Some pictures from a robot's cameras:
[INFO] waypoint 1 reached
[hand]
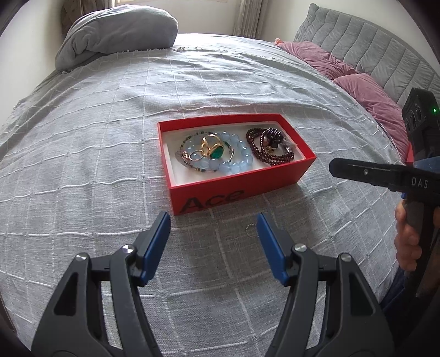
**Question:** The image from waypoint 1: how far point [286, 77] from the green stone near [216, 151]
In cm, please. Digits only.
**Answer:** 57.5

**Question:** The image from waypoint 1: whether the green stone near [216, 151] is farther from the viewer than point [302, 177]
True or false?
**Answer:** False.

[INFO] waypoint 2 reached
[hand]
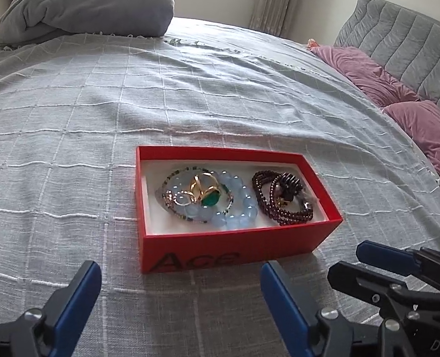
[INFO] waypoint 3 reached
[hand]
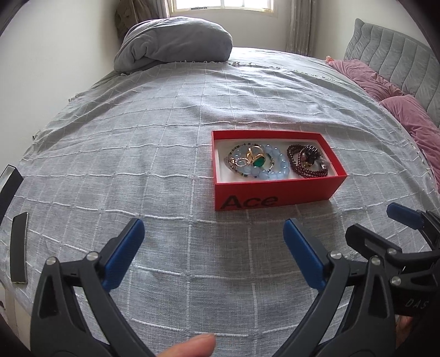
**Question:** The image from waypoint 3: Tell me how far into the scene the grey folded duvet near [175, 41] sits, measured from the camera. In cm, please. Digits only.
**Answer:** 58.3

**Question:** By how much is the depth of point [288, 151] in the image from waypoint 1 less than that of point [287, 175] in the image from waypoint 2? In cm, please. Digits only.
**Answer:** 3.6

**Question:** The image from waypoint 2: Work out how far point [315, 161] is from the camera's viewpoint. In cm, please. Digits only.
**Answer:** 36.7

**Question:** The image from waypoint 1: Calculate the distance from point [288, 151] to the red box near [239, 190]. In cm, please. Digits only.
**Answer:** 8.9

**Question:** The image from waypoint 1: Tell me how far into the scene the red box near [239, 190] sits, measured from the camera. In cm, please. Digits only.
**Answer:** 17.6

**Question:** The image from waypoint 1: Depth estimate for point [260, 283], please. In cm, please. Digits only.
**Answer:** 14.3

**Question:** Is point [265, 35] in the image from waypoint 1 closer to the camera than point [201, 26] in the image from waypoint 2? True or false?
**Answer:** False.

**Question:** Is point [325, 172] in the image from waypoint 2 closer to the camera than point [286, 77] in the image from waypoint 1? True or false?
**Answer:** True.

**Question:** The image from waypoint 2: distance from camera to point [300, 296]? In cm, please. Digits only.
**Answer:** 8.6

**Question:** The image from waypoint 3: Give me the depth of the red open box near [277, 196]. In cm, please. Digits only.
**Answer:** 19.4

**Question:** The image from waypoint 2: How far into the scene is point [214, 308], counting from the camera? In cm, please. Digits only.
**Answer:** 17.6

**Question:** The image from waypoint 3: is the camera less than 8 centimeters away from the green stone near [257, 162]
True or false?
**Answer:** False.

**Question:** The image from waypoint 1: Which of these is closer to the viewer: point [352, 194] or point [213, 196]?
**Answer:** point [213, 196]

